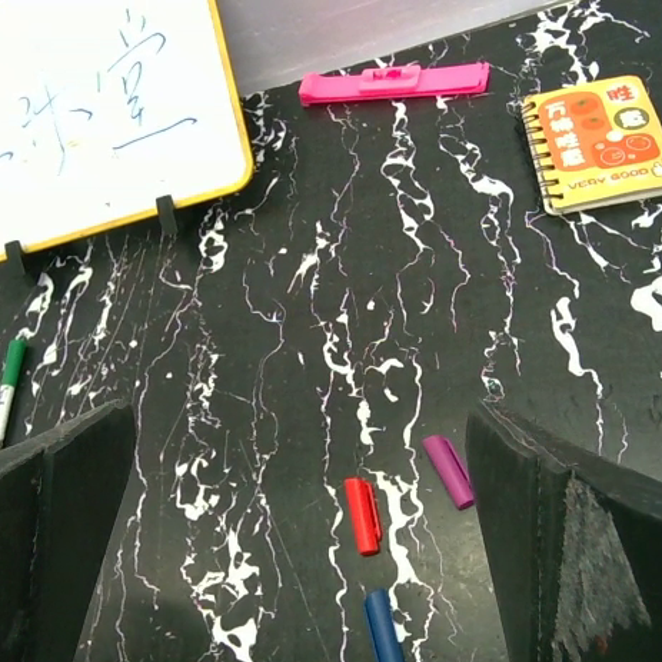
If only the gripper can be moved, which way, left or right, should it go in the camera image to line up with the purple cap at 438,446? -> right
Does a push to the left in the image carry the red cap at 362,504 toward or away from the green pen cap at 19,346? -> toward
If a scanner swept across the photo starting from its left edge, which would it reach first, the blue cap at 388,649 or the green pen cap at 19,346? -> the green pen cap
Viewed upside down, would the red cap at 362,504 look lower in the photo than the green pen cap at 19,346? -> no
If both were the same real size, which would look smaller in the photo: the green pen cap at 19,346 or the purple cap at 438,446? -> the green pen cap
